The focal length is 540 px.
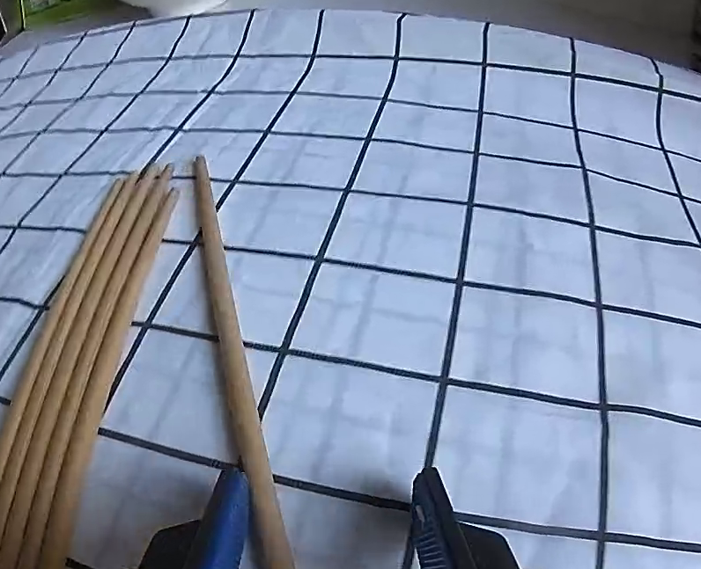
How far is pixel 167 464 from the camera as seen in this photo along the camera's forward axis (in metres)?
0.132

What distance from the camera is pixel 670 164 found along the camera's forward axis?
22.4 centimetres

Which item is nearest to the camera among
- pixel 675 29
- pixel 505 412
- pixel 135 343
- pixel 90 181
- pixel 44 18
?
pixel 505 412

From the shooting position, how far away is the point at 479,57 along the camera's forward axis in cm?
26.7

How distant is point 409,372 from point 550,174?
11.7 centimetres

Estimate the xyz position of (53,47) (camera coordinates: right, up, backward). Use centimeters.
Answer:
(-22.3, 19.2, -34.4)

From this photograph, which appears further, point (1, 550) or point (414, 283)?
point (414, 283)

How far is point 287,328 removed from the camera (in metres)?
0.163

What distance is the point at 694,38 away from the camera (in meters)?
0.376

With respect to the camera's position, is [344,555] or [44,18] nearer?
[344,555]

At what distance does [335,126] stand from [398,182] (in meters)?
0.053

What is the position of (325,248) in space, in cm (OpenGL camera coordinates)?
(-0.9, 1.3, -18.7)

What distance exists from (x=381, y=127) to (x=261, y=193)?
6.8cm

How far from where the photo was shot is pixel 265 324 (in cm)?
16.5

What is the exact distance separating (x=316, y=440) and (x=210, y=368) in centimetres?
4.0

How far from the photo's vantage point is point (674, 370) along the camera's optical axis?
5.71 inches

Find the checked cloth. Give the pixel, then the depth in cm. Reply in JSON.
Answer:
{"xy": [547, 254], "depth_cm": 18.1}

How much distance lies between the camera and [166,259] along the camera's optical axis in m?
0.187
